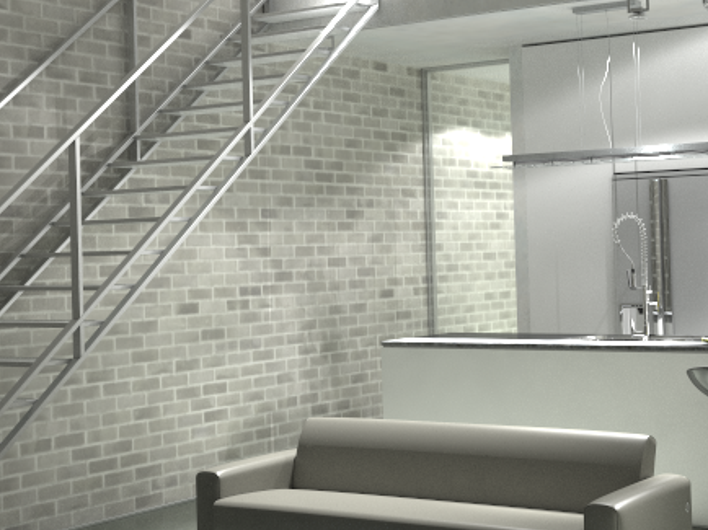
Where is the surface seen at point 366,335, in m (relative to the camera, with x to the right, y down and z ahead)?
(0.09, 0.52, 10.91)

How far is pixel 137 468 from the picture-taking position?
8685 mm

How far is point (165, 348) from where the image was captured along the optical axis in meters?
8.93

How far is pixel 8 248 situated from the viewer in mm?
7807

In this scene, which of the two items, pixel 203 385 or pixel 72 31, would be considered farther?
pixel 203 385

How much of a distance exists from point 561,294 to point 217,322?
8.43 feet

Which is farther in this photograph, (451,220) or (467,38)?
(451,220)

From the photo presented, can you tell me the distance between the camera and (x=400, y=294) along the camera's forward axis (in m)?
11.3

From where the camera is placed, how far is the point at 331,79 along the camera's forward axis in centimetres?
1057

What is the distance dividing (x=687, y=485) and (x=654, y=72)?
14.2 feet

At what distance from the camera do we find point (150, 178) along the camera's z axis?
8.83m

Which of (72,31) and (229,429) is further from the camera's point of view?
(229,429)

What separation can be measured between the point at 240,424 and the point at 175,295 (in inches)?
42.8

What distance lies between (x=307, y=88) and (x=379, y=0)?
3.53 feet

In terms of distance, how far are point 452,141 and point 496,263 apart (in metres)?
1.04

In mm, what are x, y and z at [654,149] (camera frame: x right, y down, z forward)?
(1781, -690, 8675)

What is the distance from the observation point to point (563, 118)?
10334mm

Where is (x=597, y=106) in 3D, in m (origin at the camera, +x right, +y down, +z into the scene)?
(1.70, -1.11, 10.20)

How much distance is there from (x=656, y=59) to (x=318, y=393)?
3302mm

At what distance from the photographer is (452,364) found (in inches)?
343

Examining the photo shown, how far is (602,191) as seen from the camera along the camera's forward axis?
10193 mm

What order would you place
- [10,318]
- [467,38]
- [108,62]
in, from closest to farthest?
[10,318] → [108,62] → [467,38]

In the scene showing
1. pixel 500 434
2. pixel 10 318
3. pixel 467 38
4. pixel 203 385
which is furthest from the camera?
pixel 467 38
